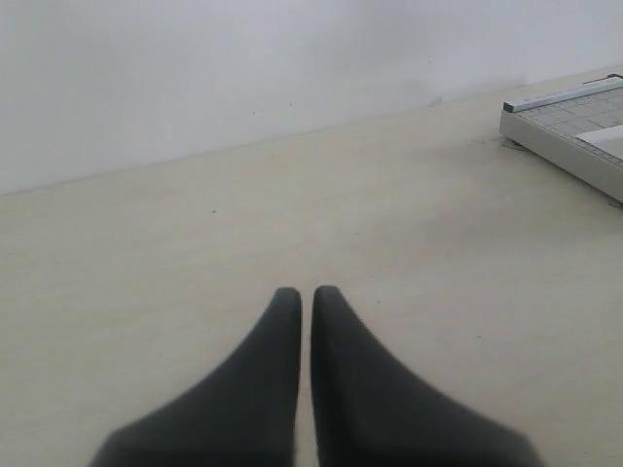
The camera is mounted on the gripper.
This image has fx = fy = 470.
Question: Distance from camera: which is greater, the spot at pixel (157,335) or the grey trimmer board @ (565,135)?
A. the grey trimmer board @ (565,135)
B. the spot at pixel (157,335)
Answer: A

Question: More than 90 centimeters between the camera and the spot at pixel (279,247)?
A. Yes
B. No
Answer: B

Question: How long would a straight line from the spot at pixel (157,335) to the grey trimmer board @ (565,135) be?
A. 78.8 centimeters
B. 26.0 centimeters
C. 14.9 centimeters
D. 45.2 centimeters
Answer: D

